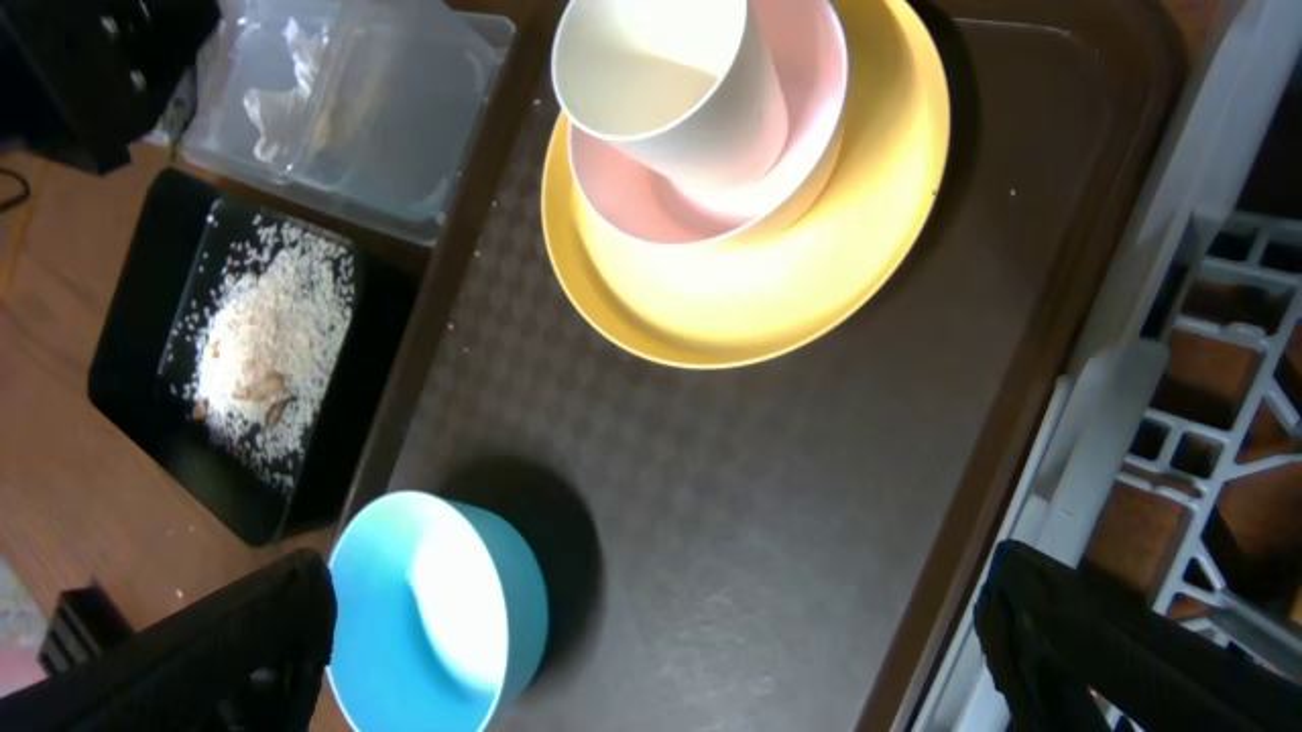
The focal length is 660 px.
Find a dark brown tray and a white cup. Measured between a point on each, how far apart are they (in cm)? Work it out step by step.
Dark brown tray: at (784, 486), depth ~ 27.2 cm
White cup: at (662, 64), depth ~ 23.0 cm
Gap in the image plane ~ 16.4 cm
Depth gap = 27.2 - 23.0 = 4.2 cm
Distance = sqrt(gap in the image plane**2 + depth gap**2) = sqrt(16.4**2 + 4.2**2) = 16.9 cm
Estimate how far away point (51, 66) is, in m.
0.234
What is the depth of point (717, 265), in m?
0.297
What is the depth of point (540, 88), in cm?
36.1
